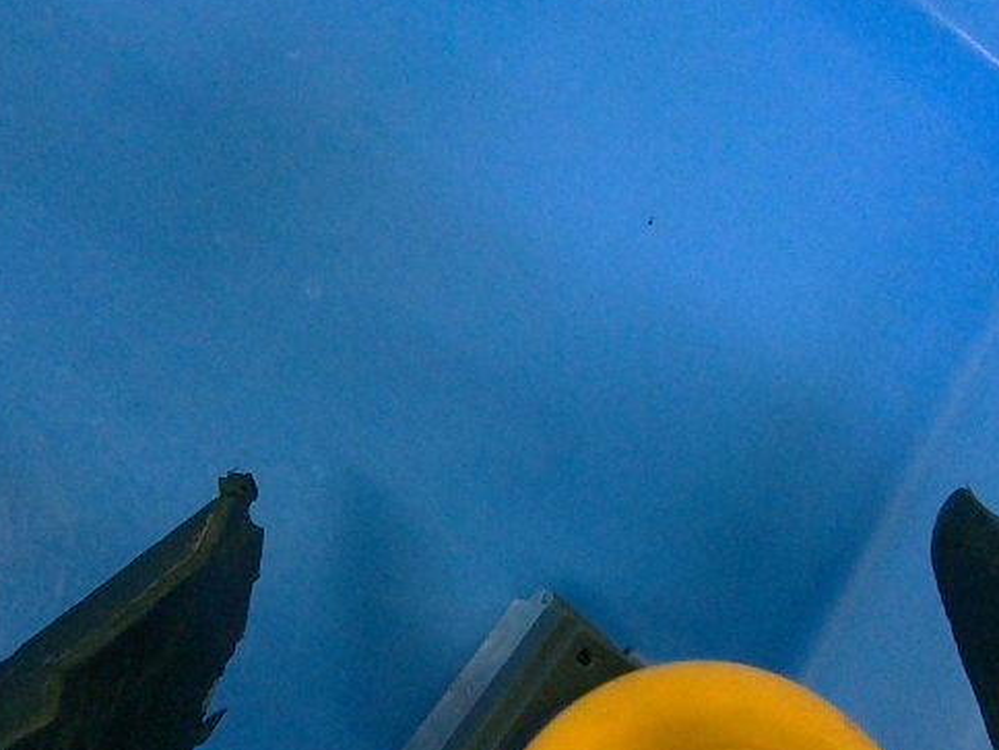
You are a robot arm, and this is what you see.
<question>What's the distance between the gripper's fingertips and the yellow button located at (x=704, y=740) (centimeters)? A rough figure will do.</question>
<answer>3 cm</answer>
